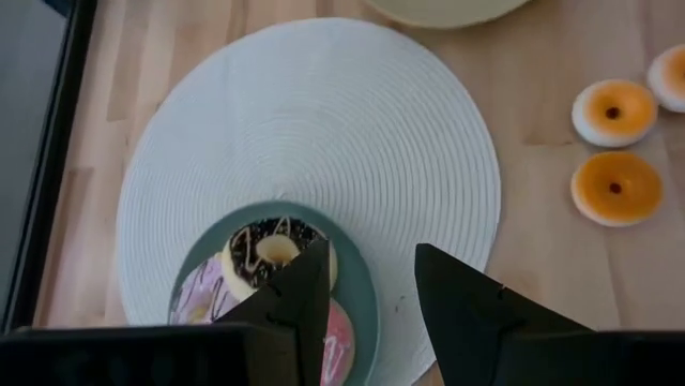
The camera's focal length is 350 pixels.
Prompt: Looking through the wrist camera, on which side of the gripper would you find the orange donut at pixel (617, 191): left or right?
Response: right

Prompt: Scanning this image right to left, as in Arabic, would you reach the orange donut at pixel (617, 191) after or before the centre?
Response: before

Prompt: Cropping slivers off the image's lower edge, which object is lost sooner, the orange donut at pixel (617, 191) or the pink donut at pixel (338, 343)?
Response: the pink donut

